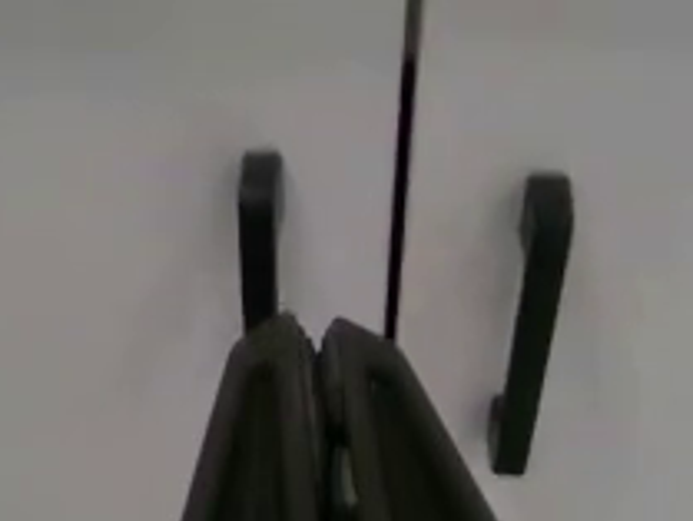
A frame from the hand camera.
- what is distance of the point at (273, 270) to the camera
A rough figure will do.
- ~13 inches
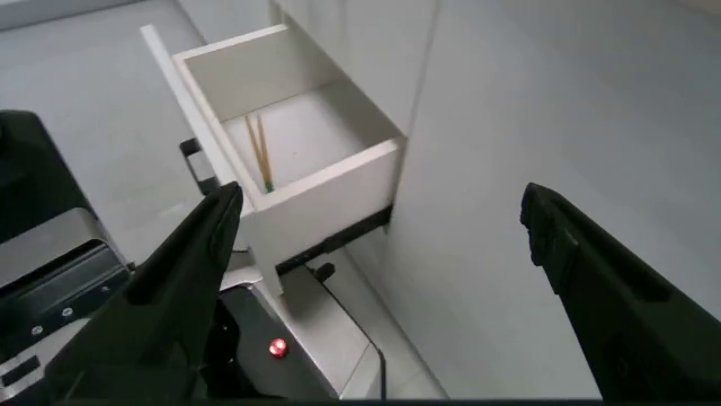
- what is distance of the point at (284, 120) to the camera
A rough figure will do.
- ~25 inches
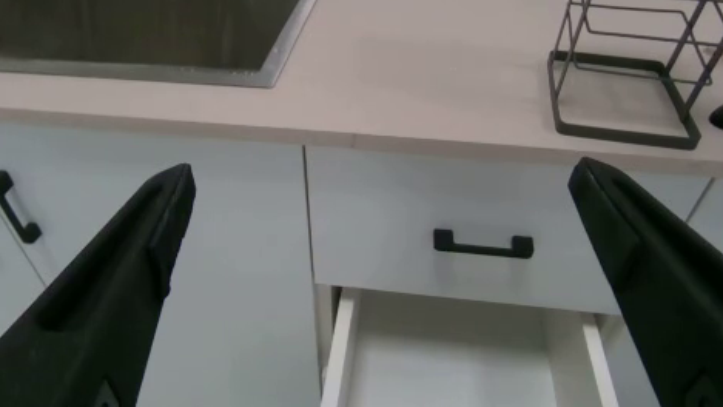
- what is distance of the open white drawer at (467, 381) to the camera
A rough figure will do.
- ~27 inches
